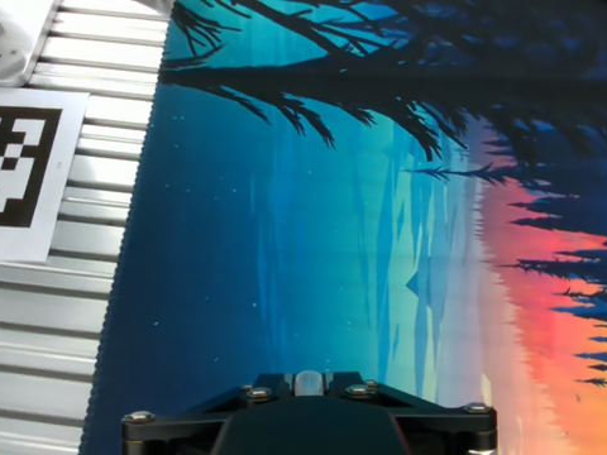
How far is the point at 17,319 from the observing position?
1.852 feet

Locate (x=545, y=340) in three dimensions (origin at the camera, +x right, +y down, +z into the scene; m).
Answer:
(0.235, 0.110, 0.552)

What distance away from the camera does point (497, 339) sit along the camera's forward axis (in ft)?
1.812

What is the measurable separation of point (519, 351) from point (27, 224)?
0.516 meters

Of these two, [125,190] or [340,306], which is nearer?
[340,306]

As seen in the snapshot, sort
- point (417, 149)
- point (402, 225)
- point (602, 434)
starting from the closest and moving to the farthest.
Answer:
point (602, 434) < point (402, 225) < point (417, 149)

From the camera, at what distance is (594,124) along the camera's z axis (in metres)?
0.661

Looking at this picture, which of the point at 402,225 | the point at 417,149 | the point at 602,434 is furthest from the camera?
the point at 417,149

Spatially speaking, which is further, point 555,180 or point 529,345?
point 555,180

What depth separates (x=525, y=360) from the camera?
543 mm

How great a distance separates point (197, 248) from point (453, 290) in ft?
0.869

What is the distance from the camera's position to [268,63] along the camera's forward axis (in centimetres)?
70.1

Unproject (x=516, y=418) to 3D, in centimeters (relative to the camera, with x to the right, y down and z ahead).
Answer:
(19.5, 17.6, 52.1)

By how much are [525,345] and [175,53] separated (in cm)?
52.0

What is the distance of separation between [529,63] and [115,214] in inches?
20.42

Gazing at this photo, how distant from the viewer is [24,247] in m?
0.596

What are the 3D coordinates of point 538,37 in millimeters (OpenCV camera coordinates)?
(295, -239, 719)

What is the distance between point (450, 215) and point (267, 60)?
11.57 inches

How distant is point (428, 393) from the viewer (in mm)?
531

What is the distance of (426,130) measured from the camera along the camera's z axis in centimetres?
65.7

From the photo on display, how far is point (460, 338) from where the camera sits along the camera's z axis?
55.3cm

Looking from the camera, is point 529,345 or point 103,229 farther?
point 103,229

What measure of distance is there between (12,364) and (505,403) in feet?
1.522
